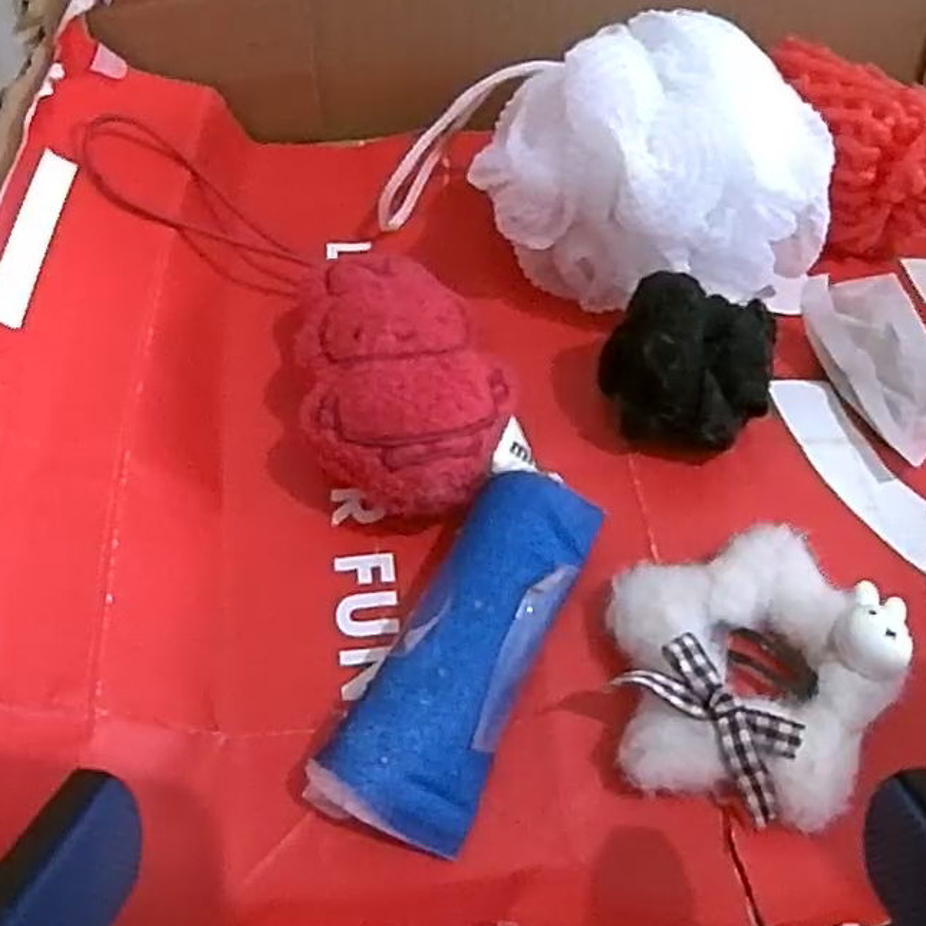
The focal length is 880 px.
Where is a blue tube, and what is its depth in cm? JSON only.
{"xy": [455, 662], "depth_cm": 15.5}
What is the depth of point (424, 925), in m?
0.140
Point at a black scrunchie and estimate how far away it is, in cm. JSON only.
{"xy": [684, 362], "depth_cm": 18.2}
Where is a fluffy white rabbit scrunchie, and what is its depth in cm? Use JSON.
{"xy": [735, 694], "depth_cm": 16.3}
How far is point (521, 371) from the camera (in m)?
0.216
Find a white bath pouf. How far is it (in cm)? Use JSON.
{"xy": [665, 161], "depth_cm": 18.4}
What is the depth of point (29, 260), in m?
0.181
